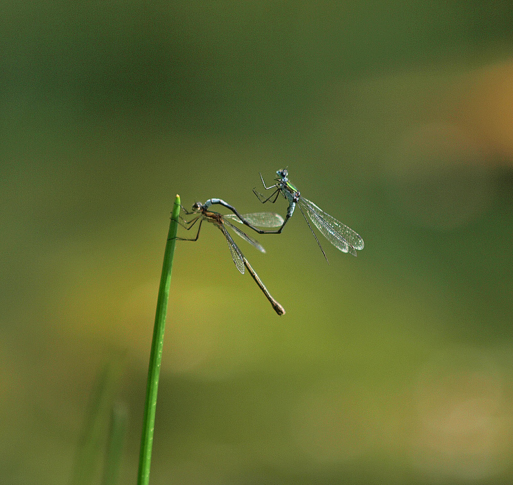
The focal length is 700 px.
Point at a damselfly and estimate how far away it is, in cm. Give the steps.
Pixel: (310, 208)
Edges: (209, 199), (363, 241)
Size in pixels = sqrt((363 - 209)**2 + (241 - 199)**2) = 160 px
Physical size ~ 4.4 cm
Depth = focal length * physical size / size in pixels = 700 * 4.4 / 160 = 19.3 cm
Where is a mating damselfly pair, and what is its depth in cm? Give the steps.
Pixel: (272, 221)
Edges: (181, 221), (363, 240)
Size in pixels = sqrt((363 - 181)**2 + (240 - 221)**2) = 183 px
Physical size ~ 4.7 cm
Depth = focal length * physical size / size in pixels = 700 * 4.7 / 183 = 18.0 cm
